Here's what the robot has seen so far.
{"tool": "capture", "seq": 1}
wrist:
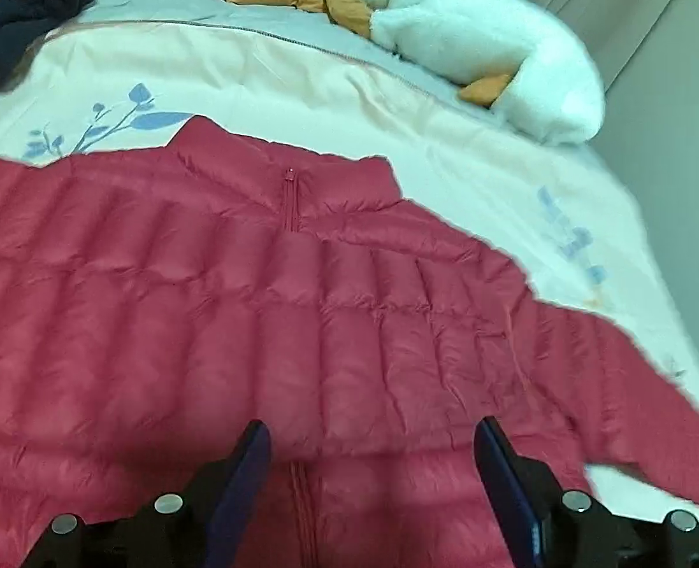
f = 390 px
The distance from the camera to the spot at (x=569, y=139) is 60.4 centimeters.
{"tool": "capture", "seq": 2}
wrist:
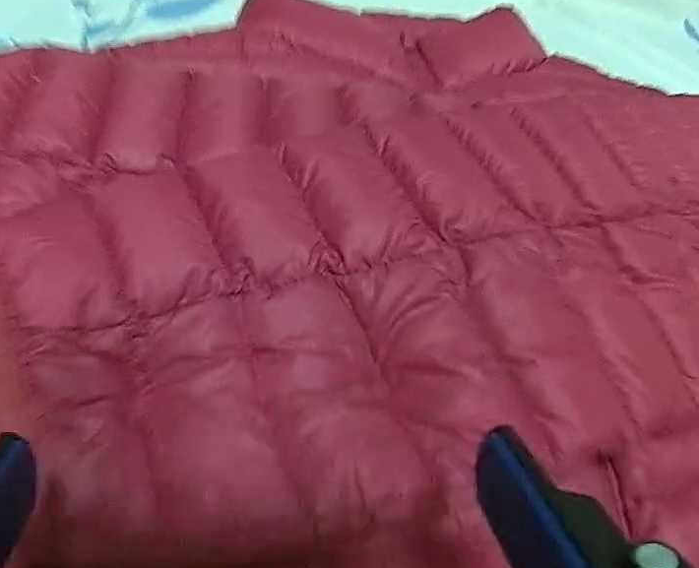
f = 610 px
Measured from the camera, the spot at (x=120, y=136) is 21.4 centimeters away.
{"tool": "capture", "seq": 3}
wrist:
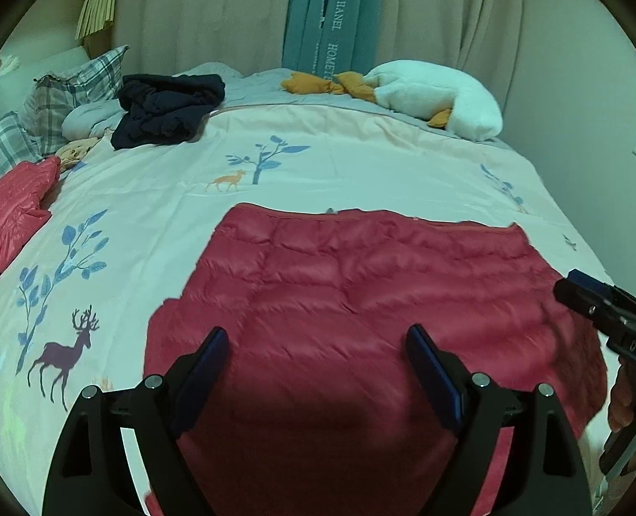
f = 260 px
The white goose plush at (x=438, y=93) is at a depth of 59.8 centimeters.
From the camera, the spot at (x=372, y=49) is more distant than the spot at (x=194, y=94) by 46.3 centimeters.
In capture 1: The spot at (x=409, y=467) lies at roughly 18.4 centimeters from the camera.
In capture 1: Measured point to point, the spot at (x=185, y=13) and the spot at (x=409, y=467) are 59.7 centimeters apart.
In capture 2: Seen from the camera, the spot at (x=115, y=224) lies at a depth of 17.4 centimeters.
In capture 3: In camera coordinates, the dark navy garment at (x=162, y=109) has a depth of 44.4 centimeters.
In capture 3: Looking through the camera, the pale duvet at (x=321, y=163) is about 45.5 centimeters away.
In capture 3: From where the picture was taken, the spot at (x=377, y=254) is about 17.1 centimeters away.
